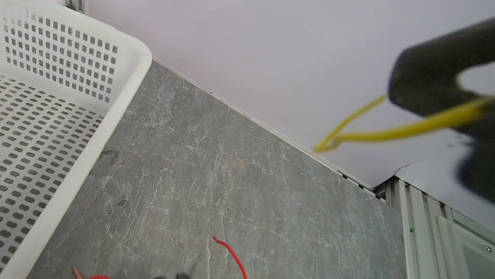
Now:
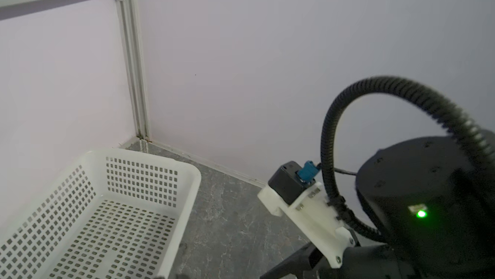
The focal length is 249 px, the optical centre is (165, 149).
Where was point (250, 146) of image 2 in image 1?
[216, 47]
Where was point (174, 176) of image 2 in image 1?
[112, 55]
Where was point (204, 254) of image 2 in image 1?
[139, 167]
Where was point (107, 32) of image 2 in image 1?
out of view
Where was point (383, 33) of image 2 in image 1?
out of view
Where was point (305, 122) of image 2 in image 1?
[293, 21]
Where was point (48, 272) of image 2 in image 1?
out of view
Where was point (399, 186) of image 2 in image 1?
moved
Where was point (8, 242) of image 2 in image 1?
out of view
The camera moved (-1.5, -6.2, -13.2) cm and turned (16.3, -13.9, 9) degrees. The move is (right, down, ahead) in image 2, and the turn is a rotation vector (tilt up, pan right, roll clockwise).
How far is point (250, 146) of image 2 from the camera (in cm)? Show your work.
Same point in image 1: (216, 47)
Lens distortion: small, but non-square pixels can throw off triangulation
Depth by eye: about 60.7 cm
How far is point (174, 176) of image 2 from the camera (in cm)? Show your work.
Same point in image 1: (112, 55)
Lens distortion: small, but non-square pixels can throw off triangulation
Depth by eye: about 48.5 cm
